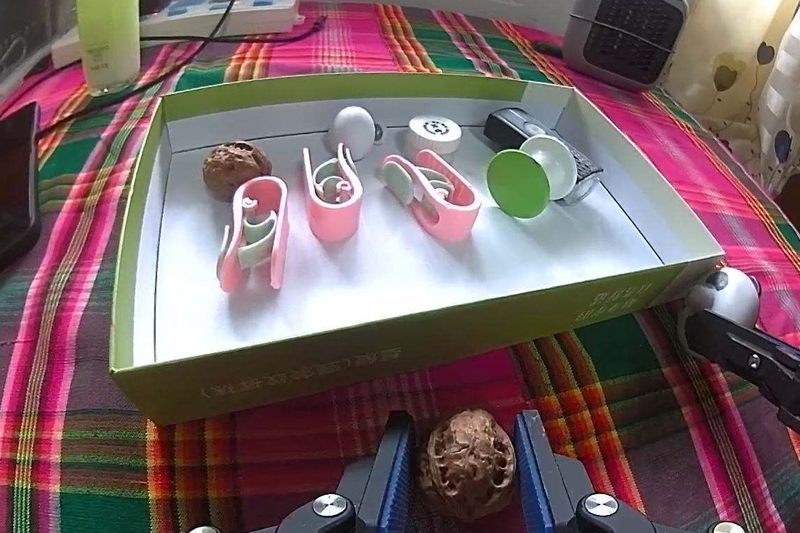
Suppose someone rolled the white cap at 433,133 directly at the power strip. Would it head toward the right or left of the photo?
Answer:
Left.
Picture this frame reflected across its horizontal center line. On which side of the green suction disc, right or left, does the power strip land?
Answer:
Left.
In the picture, is moving to the grey heater from the centre a move towards or away from the left edge?
Answer:
Away from.
To look directly at the grey heater, should a person sharing the camera's viewpoint turn left or right?
Answer:
Right.
